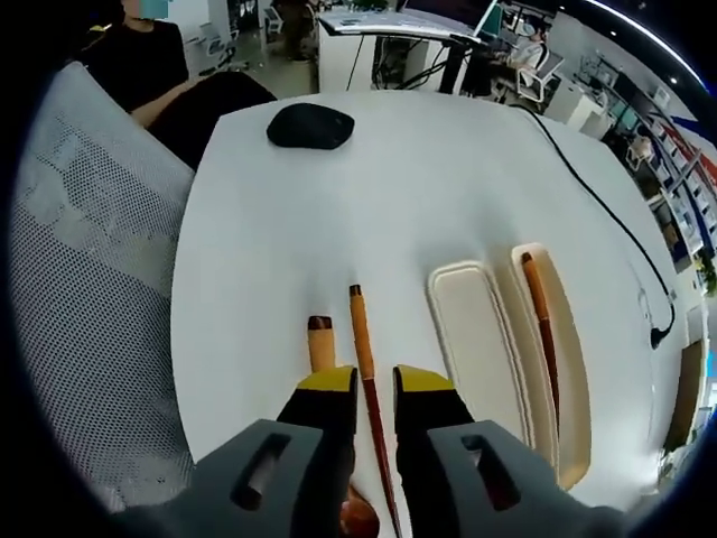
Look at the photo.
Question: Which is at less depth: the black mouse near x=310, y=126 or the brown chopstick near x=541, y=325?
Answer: The brown chopstick

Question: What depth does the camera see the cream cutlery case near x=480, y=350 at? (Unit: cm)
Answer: 14.9 centimeters

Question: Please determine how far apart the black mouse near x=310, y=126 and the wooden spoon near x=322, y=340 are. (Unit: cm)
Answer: 20.5 centimeters

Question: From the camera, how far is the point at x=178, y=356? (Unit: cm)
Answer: 12.6 centimeters

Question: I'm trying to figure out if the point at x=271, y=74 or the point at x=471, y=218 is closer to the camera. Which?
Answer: The point at x=471, y=218

